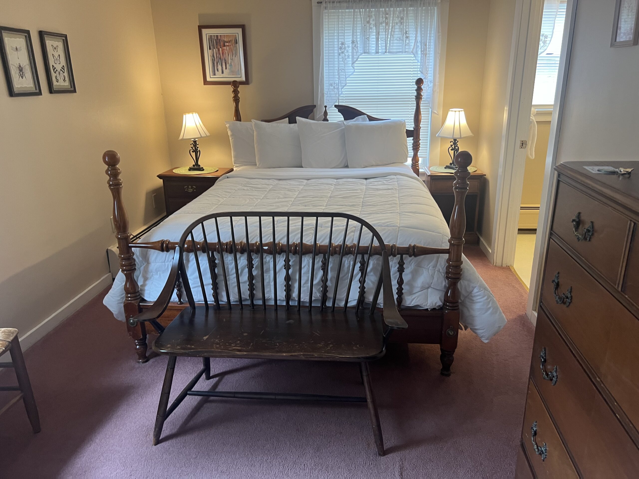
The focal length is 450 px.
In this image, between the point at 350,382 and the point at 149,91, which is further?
the point at 149,91

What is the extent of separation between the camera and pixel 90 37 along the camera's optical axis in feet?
10.3

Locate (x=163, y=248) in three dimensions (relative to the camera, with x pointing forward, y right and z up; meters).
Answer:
(2.08, -0.72, -0.04)

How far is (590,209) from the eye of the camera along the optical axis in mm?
1020

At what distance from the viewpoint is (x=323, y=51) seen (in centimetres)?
387

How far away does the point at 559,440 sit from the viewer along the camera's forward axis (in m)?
1.14

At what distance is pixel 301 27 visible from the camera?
3855mm

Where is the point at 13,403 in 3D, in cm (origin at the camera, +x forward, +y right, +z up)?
(173, -117, -63)

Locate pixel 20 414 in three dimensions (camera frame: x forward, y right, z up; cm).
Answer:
(199, -131, -77)

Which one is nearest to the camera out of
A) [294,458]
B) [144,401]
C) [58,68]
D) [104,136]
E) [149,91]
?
[294,458]

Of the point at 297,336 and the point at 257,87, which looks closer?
the point at 297,336

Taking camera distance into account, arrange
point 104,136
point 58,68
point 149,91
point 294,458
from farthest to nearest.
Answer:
point 149,91, point 104,136, point 58,68, point 294,458

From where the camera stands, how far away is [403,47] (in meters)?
3.80

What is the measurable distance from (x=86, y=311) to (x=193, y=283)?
1.21 meters

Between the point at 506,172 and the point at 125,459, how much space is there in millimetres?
2942

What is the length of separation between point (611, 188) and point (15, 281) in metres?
2.71

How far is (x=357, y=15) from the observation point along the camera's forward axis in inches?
147

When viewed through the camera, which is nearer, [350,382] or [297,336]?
[297,336]

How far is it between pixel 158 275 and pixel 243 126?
1.97 metres

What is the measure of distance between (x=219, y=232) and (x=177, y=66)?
8.80 ft

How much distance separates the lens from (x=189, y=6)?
3879mm

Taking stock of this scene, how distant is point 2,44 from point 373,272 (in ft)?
7.33

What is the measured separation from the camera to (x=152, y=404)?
2.04 meters
